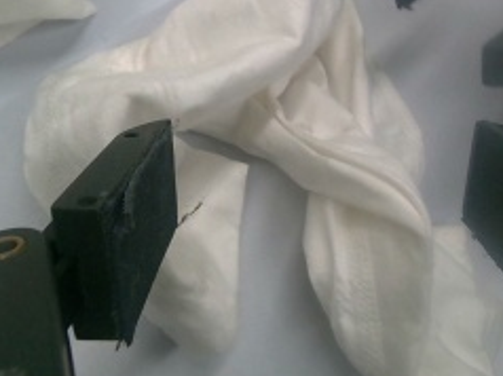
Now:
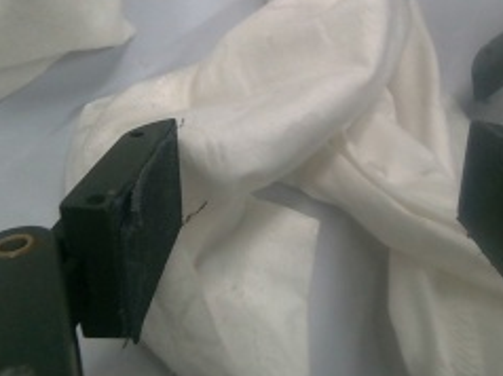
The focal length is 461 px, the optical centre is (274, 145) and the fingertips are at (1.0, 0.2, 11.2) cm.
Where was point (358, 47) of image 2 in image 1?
[285, 19]
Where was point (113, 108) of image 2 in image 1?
[70, 69]
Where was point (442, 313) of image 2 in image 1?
[343, 239]
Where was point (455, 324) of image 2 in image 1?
[354, 248]
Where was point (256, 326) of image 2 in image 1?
[196, 249]
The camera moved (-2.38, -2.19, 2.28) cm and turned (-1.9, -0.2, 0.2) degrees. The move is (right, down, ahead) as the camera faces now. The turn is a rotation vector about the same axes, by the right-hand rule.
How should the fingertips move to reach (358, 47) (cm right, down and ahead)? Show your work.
In image 1: (285, 19)
Lens distortion: small
Without the rotation = (285, 19) rotated by (1.9, 0.2, -0.2) degrees = (286, 2)
Parallax in x = 286 − 358 = -72 px
Pixels from centre = 286 − 274 = 12 px
Depth = (focal length × move right − pixels from centre × move ahead) ÷ parallax = (461 × (-2.38) − 12 × 2.28) ÷ (-72) = (-1097.18 − 27.36) ÷ (-72) = -1124.54 ÷ (-72) = 15.6 cm
Right of the camera = (x − centre x) × depth ÷ focal length = (358 − 274) × 15.6 ÷ 461 = 2.8 cm
Down from the camera = (y − centre y) × depth ÷ focal length = (47 − 145) × 15.6 ÷ 461 = -3.3 cm
From the fingertips = (right, down, depth) − fingertips = (2.8, -3.3, 15.6) − (1.0, 0.2, 11.2) = (1.8, -3.5, 4.4) cm
Between the fingers? no
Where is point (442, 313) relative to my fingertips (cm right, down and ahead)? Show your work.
In image 1: (343, 239)
Lens distortion: small
Without the rotation = (343, 239) rotated by (1.9, 0.2, -0.2) degrees = (345, 223)
Parallax in x = 345 − 442 = -97 px
Pixels from centre = 345 − 274 = 71 px
Depth = (focal length × move right − pixels from centre × move ahead) ÷ parallax = (461 × (-2.38) − 71 × 2.28) ÷ (-97) = (-1097.18 − 161.88) ÷ (-97) = -1259.06 ÷ (-97) = 13.0 cm
Right of the camera = (x − centre x) × depth ÷ focal length = (442 − 274) × 13.0 ÷ 461 = 4.7 cm
Down from the camera = (y − centre y) × depth ÷ focal length = (313 − 145) × 13.0 ÷ 461 = 4.7 cm
From the fingertips = (right, down, depth) − fingertips = (4.7, 4.7, 13.0) − (1.0, 0.2, 11.2) = (3.7, 4.5, 1.8) cm
Between the fingers? no
